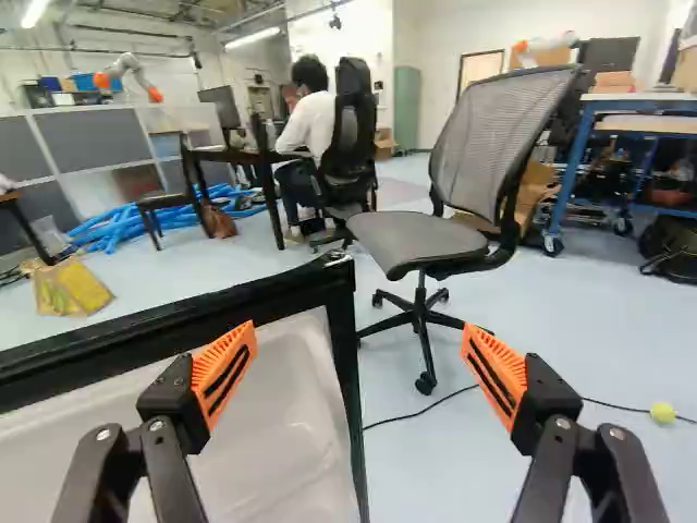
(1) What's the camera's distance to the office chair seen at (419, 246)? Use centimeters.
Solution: It's 84.2 cm away.
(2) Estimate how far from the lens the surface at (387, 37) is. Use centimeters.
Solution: Approximately 550.2 cm.
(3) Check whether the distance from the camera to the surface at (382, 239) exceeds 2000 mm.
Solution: No
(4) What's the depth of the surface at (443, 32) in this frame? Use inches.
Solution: 229.8 in.
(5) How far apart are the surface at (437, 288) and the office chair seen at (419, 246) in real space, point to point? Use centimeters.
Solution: Roughly 84.1 cm in a straight line.
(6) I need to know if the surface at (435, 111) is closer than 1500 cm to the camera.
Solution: Yes
